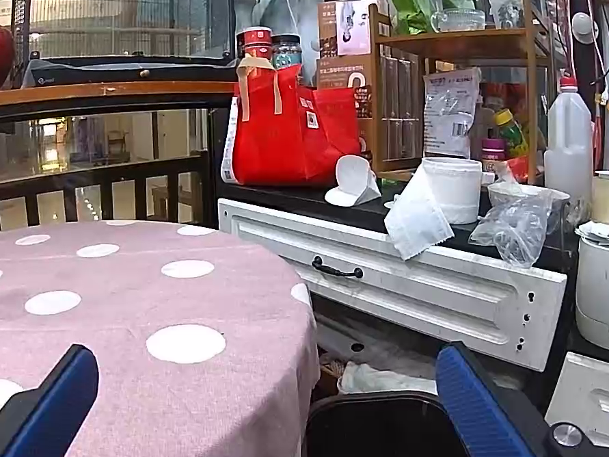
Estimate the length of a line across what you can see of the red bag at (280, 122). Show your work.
Real size ≈ 27.9 cm
Edges: (237, 120), (357, 128)
Apparent size = √((357 − 237)² + (128 − 120)²) = 120 px
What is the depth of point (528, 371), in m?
0.533
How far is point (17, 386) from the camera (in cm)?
27.8
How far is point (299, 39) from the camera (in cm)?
112.3
